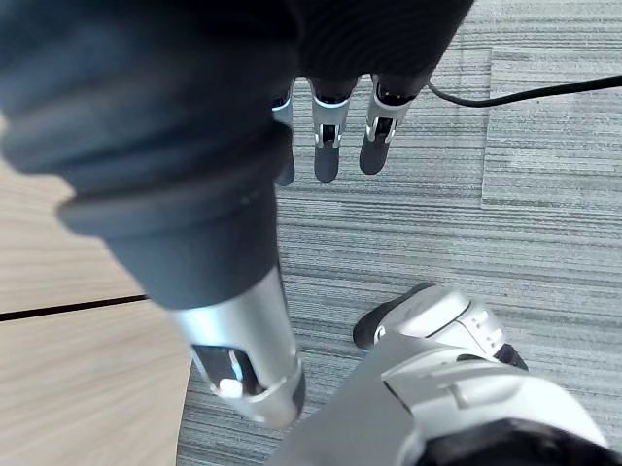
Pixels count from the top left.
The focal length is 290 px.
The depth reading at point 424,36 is seventy-two millimetres.
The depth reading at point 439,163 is five hundred seventy-nine millimetres.
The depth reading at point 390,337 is two hundred eleven millimetres.
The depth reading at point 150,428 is five hundred fifty millimetres.
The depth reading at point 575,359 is five hundred six millimetres.
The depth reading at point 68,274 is three hundred fifty-eight millimetres.
